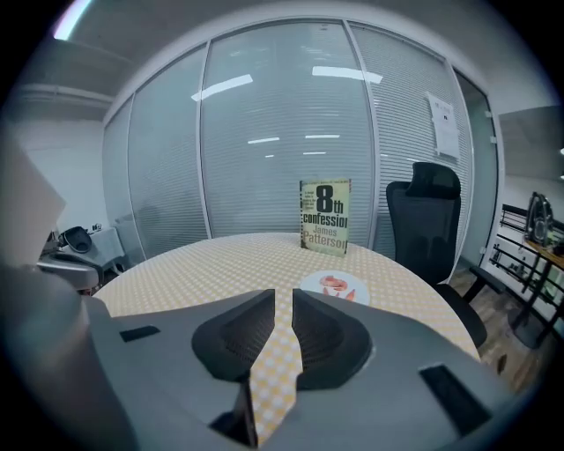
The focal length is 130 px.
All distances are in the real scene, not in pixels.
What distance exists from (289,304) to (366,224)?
0.708 meters

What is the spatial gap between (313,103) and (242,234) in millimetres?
835

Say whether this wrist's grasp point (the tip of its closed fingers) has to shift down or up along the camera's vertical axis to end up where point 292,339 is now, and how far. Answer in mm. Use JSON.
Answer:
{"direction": "down", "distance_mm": 135}

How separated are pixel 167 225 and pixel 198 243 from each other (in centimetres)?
65.8

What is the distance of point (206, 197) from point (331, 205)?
795mm

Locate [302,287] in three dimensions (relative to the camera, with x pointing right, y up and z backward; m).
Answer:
(0.043, -0.147, -0.287)

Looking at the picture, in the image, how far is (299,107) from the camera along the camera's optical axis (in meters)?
0.603

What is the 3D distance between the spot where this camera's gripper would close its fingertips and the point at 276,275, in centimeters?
26.2

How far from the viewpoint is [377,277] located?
294mm

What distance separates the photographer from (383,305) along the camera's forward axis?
0.211 meters

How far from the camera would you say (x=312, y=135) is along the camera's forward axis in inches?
25.24

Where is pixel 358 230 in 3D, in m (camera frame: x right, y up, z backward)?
(0.455, -0.040, -0.752)

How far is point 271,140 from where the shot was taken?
675 millimetres

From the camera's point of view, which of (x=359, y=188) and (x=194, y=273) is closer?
(x=194, y=273)

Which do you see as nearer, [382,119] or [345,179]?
[345,179]

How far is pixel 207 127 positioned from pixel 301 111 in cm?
60.0

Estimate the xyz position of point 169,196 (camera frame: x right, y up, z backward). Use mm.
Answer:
(-897, 212, -849)

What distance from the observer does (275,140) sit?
0.673m

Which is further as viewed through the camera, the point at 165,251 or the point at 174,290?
the point at 165,251

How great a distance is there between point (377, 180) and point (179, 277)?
39.30 inches

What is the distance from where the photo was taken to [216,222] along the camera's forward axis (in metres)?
0.855

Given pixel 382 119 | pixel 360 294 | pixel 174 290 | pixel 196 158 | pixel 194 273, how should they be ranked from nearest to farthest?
pixel 360 294 → pixel 174 290 → pixel 194 273 → pixel 382 119 → pixel 196 158

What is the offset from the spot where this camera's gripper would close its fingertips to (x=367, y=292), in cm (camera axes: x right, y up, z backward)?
(19.1, -10.0, -14.1)

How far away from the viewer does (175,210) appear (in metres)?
0.873

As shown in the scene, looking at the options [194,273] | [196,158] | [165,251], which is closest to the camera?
[194,273]

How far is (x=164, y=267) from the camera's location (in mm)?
371

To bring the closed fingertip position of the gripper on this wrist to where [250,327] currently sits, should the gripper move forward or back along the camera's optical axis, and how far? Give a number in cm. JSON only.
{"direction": "back", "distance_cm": 3.6}
